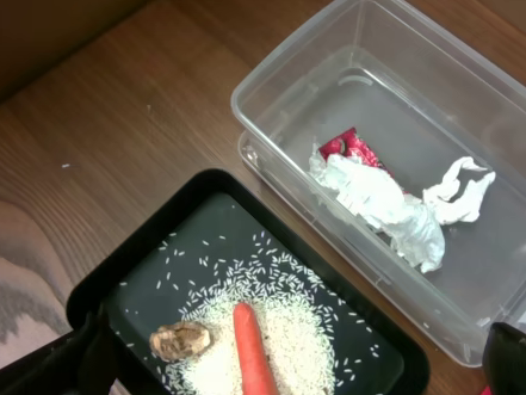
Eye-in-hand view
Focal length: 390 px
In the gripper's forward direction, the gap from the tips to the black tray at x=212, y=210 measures 278 mm.
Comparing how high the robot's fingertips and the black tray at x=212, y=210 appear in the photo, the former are lower.
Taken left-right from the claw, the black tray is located 88 mm to the left.
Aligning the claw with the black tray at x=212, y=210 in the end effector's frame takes 88 mm to the left and 104 mm down.
